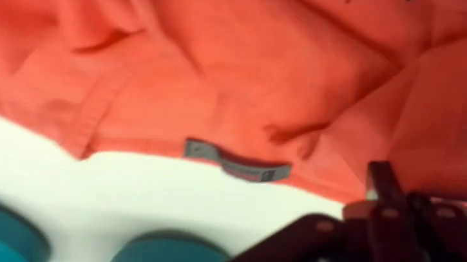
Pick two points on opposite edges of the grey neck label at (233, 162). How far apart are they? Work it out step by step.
True size ≈ 6.5 cm
Endpoints: (183, 149), (286, 177)
Size in the image = √((286 - 183)² + (177 - 149)²) = 107 px
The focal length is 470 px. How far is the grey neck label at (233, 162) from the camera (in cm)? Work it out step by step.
Distance = focal length × true size / size in the image = 470 × 6.5 / 107 = 28.6 cm
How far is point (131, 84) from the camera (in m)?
0.259
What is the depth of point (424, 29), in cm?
22.2
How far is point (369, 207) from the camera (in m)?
0.133
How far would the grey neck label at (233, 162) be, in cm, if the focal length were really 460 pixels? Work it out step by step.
Distance = focal length × true size / size in the image = 460 × 6.5 / 107 = 27.9 cm
